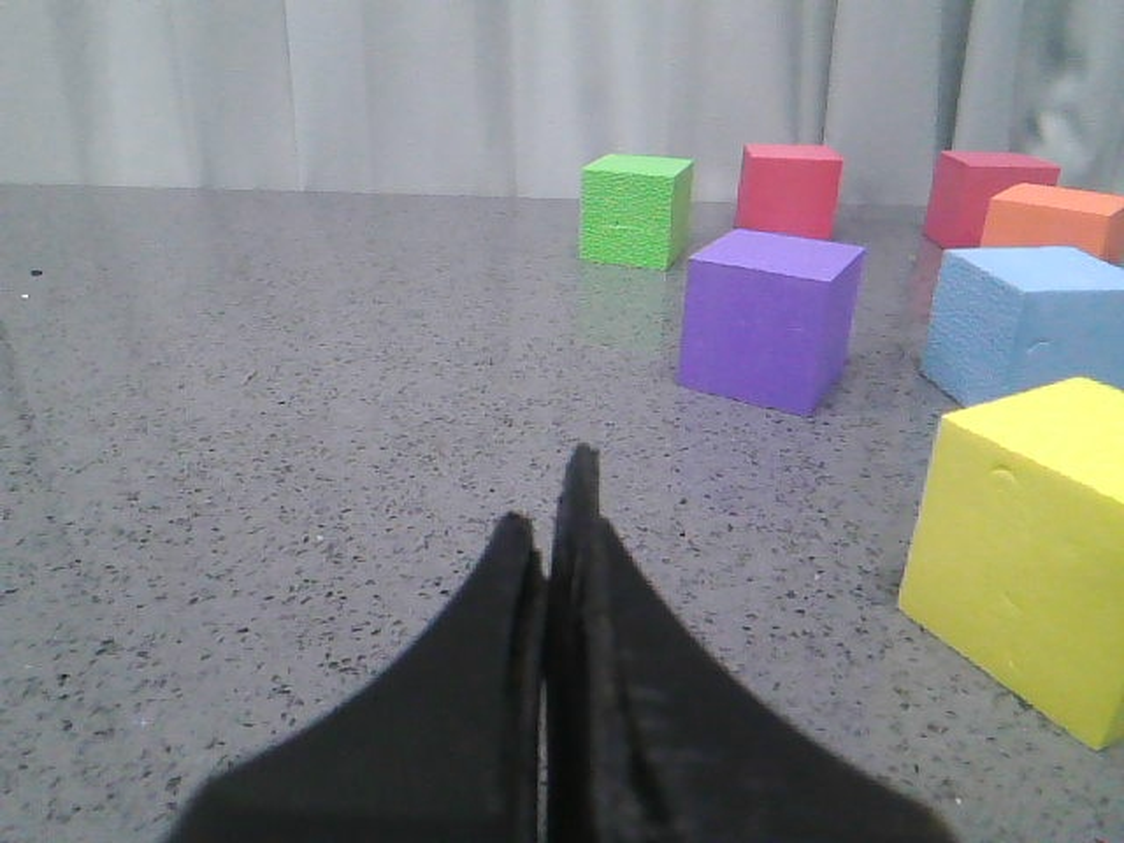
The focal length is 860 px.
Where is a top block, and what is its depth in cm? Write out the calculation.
Location: (791, 180)
Edges: (739, 181), (838, 194)
Size in the image = sqrt((838 - 739)^2 + (194 - 181)^2) = 100 px
True size: about 6.8 cm
Depth = focal length * true size / size in the image = 860 * 6.8 / 100 = 58.5 cm
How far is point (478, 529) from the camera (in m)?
0.28
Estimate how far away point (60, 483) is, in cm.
30.2
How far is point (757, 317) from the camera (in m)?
0.36
